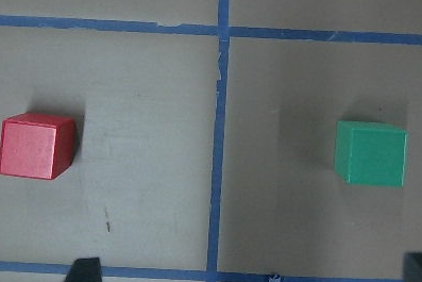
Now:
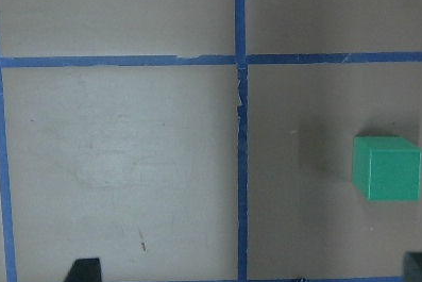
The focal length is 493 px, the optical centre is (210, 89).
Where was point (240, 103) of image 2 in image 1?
[220, 77]
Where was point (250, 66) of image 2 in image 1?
[232, 39]
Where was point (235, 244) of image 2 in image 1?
[206, 230]
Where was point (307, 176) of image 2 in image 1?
[287, 160]
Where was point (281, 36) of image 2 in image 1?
[265, 9]
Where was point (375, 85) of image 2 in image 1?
[362, 67]
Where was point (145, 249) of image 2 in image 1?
[110, 229]
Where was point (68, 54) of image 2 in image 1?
[45, 15]
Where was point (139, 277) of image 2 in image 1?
[102, 260]
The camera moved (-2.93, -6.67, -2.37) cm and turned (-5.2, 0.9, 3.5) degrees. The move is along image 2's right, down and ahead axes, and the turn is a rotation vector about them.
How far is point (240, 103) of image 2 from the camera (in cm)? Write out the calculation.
Same point in image 1: (220, 77)
Lens distortion: small
Without the rotation = (220, 77) rotated by (5.2, -0.9, -3.5) degrees = (210, 32)
Disparity in y = 32 - 103 = -71 px
Pixels from centre = 32 - 89 = -57 px
Depth = (focal length * move down - pixels from centre * move ahead) / disparity = (493 * (-6.67) - (-57) * (-2.37)) / (-71) = (-3288.31 - 135.09) / (-71) = -3423.4 / (-71) = 48.2 cm
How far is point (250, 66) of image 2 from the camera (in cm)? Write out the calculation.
Same point in image 1: (232, 39)
Lens distortion: small
Without the rotation = (232, 39) rotated by (5.2, -0.9, -3.5) degrees = (220, -8)
Disparity in y = -8 - 66 = -74 px
Pixels from centre = -8 - 89 = -97 px
Depth = (focal length * move down - pixels from centre * move ahead) / disparity = (493 * (-6.67) - (-97) * (-2.37)) / (-74) = (-3288.31 - 229.89) / (-74) = -3518.2 / (-74) = 47.5 cm
